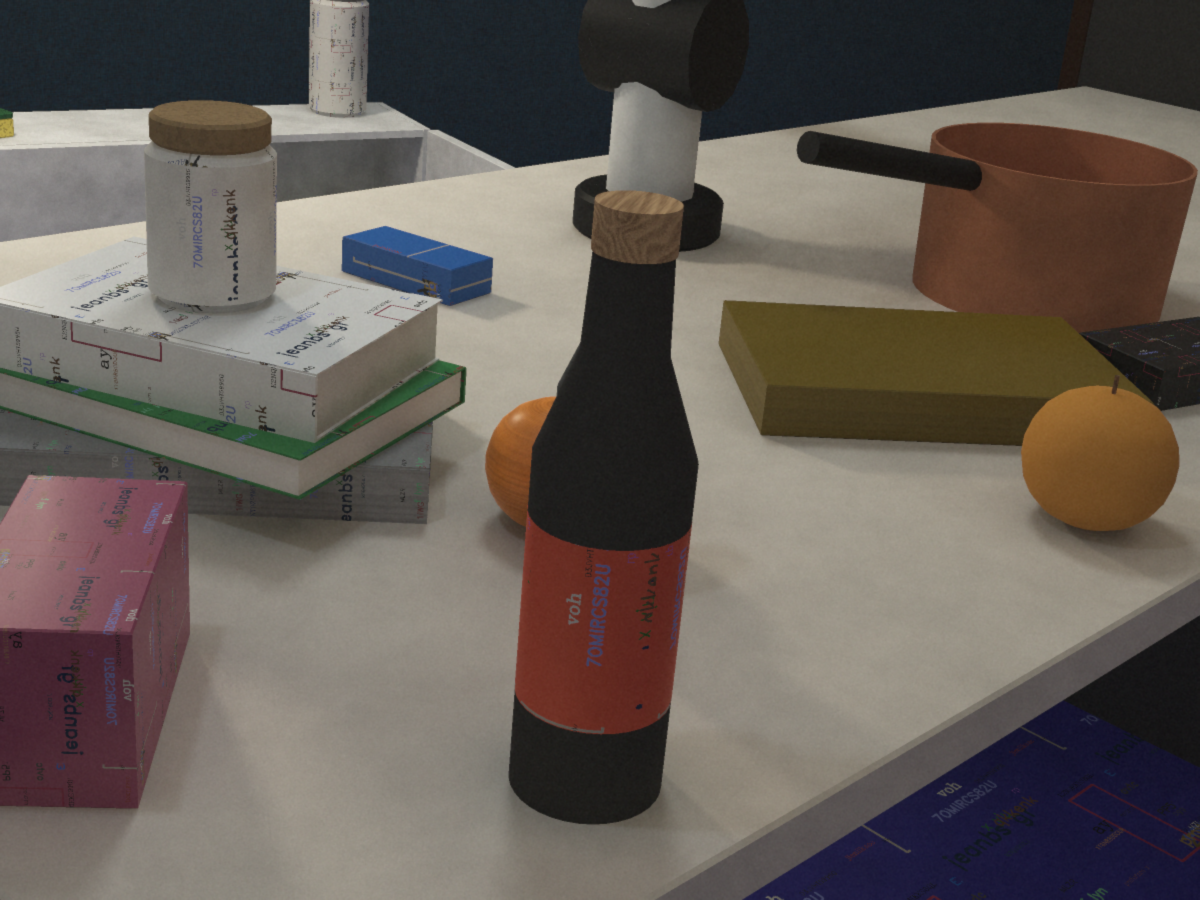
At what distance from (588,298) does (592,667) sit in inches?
5.22

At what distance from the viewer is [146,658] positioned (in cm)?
60.0

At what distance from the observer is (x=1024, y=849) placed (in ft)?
6.992

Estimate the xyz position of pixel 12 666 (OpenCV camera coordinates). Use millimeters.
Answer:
(-205, 75, 569)

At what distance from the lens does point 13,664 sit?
0.568 m

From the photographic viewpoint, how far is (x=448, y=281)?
114.5 cm

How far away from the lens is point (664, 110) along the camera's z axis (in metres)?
1.297

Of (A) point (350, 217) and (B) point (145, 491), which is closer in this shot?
(B) point (145, 491)

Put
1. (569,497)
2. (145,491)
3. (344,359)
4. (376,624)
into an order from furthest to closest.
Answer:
(344,359) → (376,624) → (145,491) → (569,497)

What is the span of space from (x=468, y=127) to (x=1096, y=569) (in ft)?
10.841

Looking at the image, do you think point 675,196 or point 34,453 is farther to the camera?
point 675,196

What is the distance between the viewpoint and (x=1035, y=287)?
1198mm

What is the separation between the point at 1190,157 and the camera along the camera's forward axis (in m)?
1.850

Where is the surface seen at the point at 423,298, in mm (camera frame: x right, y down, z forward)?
(-96, -82, 887)

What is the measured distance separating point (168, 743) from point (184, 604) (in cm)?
7.4

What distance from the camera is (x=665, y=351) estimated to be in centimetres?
56.0

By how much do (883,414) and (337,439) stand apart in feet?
1.156
